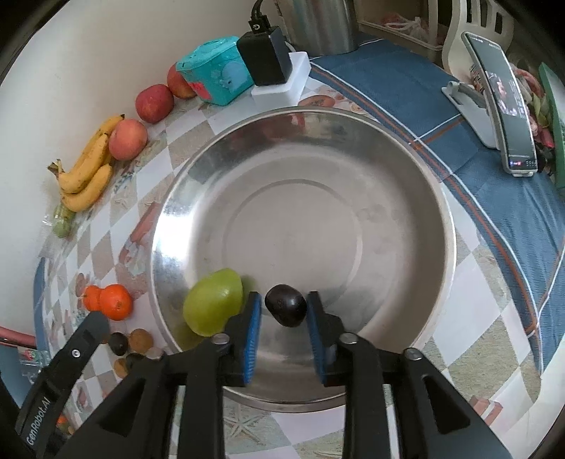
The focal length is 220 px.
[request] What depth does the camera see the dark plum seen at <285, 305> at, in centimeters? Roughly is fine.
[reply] 11
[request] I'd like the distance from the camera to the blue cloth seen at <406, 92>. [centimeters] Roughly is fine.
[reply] 18
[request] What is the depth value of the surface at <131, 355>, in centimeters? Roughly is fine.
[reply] 16
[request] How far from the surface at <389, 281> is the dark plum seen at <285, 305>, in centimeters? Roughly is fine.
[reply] 8
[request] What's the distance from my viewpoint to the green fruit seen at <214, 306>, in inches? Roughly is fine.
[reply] 5
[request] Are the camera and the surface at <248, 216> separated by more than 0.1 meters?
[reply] yep
